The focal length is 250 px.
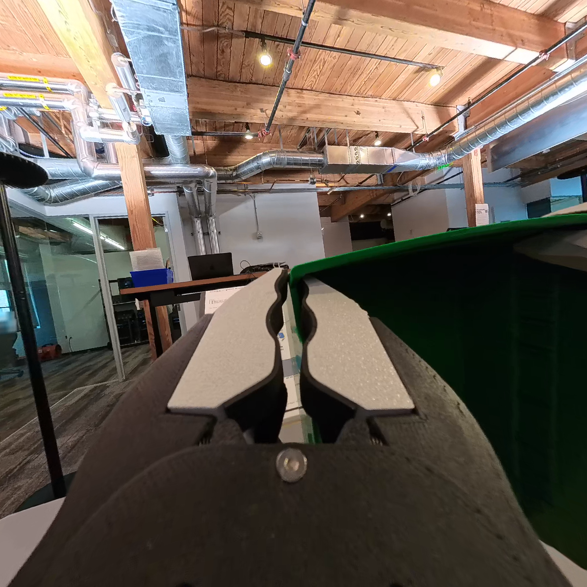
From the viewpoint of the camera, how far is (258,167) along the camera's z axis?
3.375 metres

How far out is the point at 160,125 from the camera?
7.111ft

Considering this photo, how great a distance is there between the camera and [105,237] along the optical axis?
3605 mm

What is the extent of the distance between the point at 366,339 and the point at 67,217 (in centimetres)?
470.3

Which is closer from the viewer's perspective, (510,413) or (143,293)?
(510,413)

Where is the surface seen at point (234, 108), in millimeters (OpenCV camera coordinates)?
(-678, -2120, 2821)

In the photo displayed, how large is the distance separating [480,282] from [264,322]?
0.222 m

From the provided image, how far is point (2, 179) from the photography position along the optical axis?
1.343m

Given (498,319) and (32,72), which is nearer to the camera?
(498,319)

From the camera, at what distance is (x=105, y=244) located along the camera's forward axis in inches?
142.01

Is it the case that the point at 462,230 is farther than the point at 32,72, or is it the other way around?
the point at 32,72

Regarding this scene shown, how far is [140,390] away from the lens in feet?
0.221

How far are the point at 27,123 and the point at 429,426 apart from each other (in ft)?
16.120

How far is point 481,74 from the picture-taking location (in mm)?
3257

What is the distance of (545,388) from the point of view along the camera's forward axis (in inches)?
7.70

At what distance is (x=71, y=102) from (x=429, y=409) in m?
3.246

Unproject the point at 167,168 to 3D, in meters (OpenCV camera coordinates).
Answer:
(-1.408, -1.397, 2.749)
